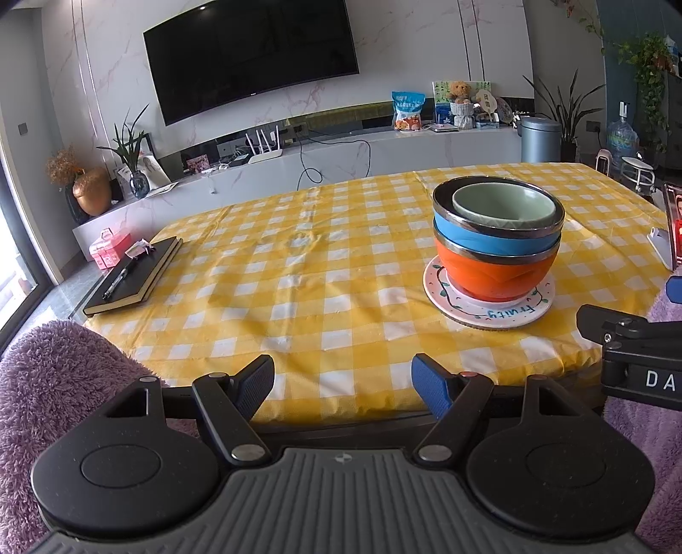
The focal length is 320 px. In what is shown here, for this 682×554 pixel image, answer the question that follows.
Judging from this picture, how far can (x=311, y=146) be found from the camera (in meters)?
1.64

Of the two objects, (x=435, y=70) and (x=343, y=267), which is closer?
(x=343, y=267)

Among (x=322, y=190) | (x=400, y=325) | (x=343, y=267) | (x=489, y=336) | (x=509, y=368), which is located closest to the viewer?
(x=509, y=368)

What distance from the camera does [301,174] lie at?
5.428ft

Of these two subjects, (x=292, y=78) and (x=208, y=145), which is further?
(x=208, y=145)

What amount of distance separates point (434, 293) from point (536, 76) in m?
2.17

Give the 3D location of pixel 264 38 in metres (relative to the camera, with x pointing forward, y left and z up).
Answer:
(1.326, 0.430, 1.359)

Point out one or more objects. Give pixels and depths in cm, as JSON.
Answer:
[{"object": "small pale green bowl", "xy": [505, 205], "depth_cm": 28.0}, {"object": "white plate", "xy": [490, 309], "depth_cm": 28.5}, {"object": "blue bowl", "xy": [490, 241], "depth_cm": 22.8}, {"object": "black notebook", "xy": [137, 277], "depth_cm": 46.2}, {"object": "orange bowl", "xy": [495, 273], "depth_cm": 24.1}]

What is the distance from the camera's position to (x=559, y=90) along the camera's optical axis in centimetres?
145.5

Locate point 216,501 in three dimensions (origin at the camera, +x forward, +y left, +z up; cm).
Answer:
(4.5, 2.3, -4.0)

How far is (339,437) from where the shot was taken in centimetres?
24.9

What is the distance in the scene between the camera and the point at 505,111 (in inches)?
62.04

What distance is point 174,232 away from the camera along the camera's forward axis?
676mm

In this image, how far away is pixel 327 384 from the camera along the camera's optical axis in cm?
26.8

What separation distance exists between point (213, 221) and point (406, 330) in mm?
543

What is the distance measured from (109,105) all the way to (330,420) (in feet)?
7.88

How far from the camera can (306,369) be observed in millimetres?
284
